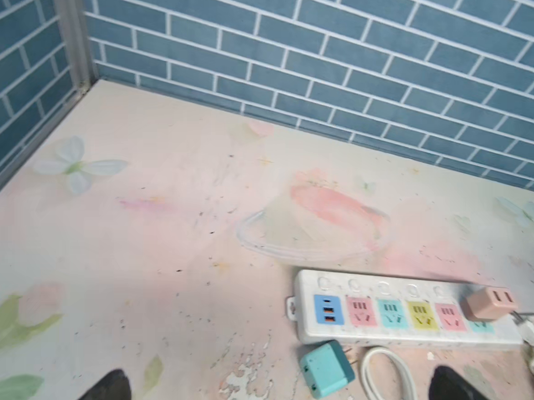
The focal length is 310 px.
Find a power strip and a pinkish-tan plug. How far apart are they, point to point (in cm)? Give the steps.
Power strip: pixel (350, 308), depth ≈ 37.1 cm
Pinkish-tan plug: pixel (490, 302), depth ≈ 37.0 cm
Gap across the image ≈ 16.9 cm
Depth gap = 37.1 - 37.0 = 0.1 cm
Distance = sqrt(gap across the image^2 + depth gap^2) = sqrt(16.9^2 + 0.1^2) = 16.9 cm
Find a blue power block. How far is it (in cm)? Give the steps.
Position in the image: (326, 368)
Edges: (305, 380), (346, 358)
Span in the image = sqrt((346 - 305)^2 + (380 - 358)^2) = 47 px
Physical span ≈ 4.9 cm
Distance = focal length * physical span / span in the image = 310 * 4.9 / 47 = 32.3 cm
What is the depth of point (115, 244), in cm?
38.8
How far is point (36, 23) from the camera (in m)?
0.497
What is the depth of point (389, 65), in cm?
58.2
